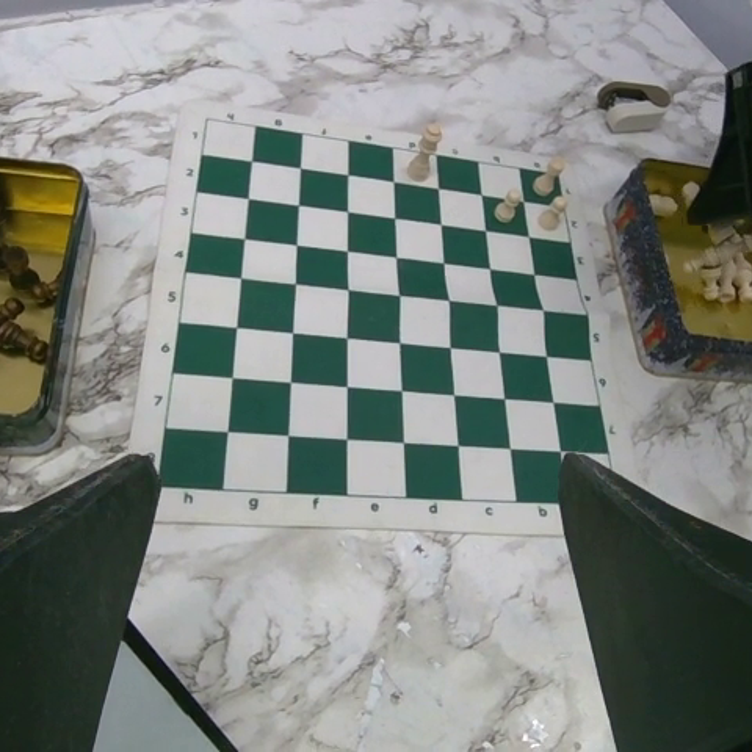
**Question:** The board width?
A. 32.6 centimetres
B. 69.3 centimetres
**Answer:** A

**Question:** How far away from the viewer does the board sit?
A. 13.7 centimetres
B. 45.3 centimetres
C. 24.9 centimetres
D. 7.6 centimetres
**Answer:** B

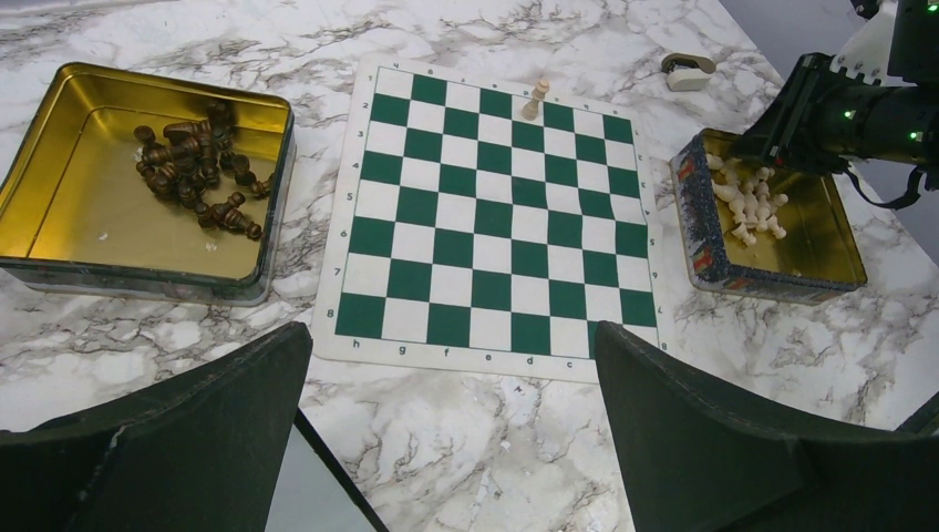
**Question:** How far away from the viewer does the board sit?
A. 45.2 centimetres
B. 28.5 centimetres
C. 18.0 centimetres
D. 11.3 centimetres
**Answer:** A

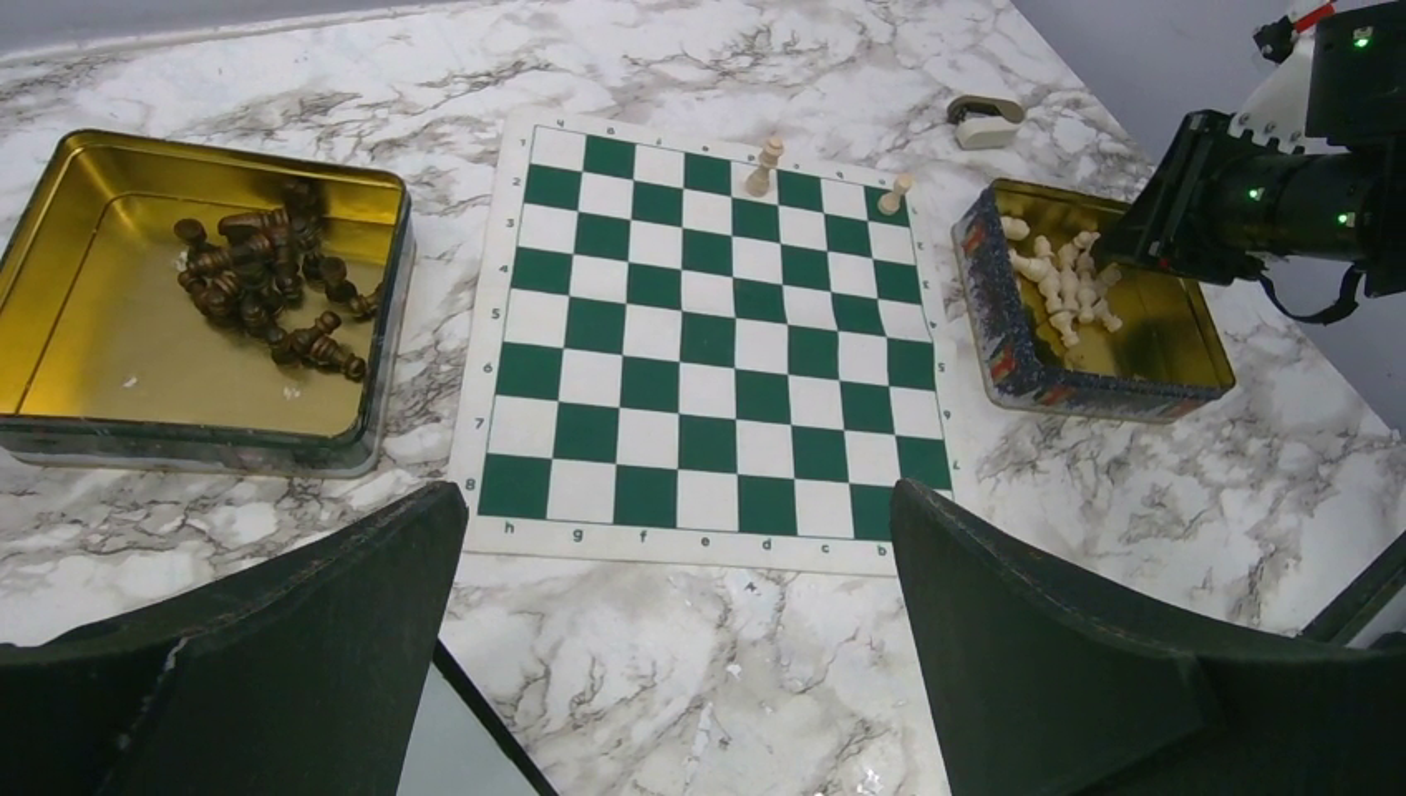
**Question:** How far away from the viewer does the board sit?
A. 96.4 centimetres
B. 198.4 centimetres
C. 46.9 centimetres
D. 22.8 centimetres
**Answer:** C

